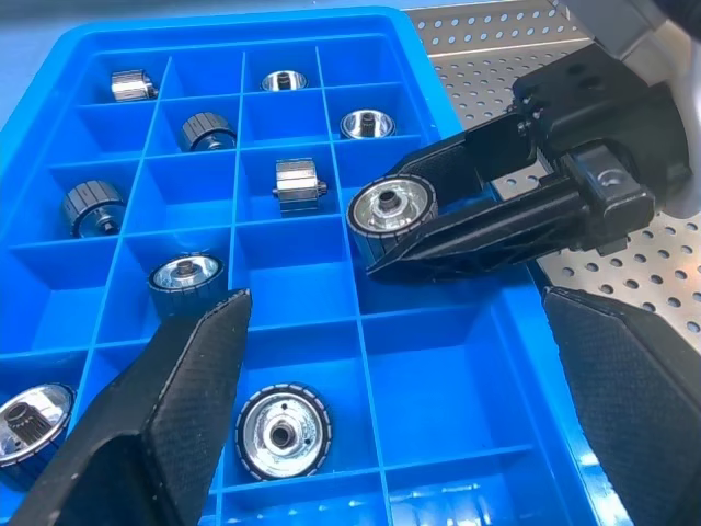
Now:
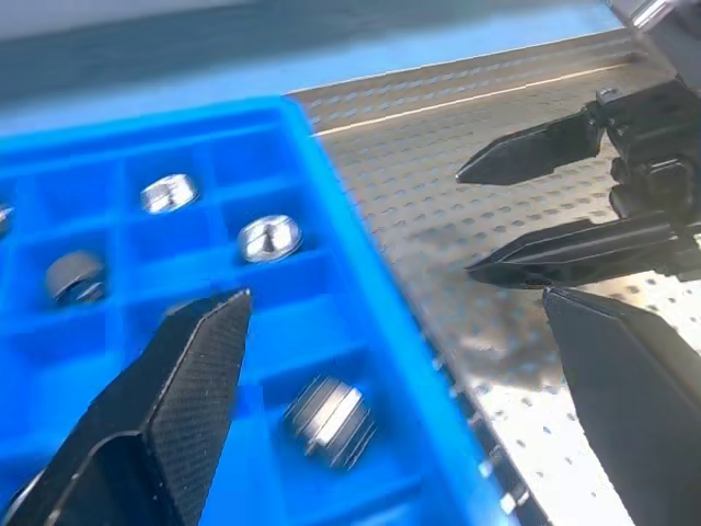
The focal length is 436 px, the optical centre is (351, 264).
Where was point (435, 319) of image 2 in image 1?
hidden
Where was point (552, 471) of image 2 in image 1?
hidden
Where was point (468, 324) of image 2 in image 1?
hidden
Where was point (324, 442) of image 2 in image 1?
hidden
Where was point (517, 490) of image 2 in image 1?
hidden
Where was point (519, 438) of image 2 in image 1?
hidden
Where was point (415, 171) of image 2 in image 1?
hidden
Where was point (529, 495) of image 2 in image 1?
hidden
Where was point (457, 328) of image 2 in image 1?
hidden
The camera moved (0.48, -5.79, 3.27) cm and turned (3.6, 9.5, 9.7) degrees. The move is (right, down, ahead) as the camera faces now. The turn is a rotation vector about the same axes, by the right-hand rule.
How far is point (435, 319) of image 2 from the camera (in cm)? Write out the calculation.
Match in image 1: hidden, so can't triangulate
Depth ≈ 25.2 cm
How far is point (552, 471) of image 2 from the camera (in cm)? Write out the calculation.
Match in image 1: hidden, so can't triangulate
Depth ≈ 19.5 cm
